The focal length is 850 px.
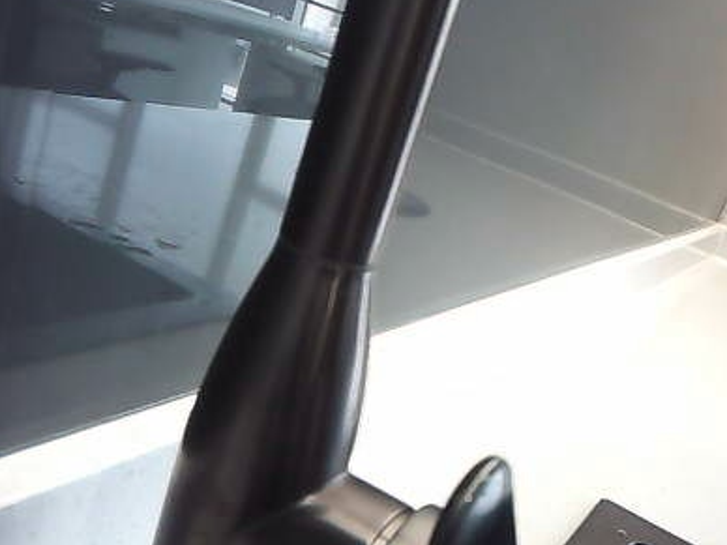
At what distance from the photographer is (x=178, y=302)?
0.998 ft

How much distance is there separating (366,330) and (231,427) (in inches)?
1.50

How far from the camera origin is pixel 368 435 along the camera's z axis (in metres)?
0.44

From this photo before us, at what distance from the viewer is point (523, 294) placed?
0.59 meters

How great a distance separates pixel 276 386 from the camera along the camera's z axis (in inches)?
7.77

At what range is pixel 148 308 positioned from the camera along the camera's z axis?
29.3 centimetres

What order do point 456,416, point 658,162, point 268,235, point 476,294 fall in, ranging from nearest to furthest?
point 268,235, point 456,416, point 476,294, point 658,162

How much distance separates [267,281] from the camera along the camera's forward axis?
0.20 metres

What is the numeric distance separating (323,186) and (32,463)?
12.7cm

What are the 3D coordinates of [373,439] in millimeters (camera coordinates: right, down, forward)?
(5, 86, 438)

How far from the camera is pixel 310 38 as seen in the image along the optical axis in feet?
1.00

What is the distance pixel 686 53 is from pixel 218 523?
698 mm

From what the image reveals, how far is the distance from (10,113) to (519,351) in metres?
0.44

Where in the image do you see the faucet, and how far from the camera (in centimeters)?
[338, 257], 19.5 centimeters

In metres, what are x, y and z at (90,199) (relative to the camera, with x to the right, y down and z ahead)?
(-0.077, -0.021, 0.254)

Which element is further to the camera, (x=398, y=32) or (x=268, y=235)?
(x=268, y=235)

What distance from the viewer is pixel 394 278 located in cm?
45.8

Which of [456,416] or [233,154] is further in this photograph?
[456,416]
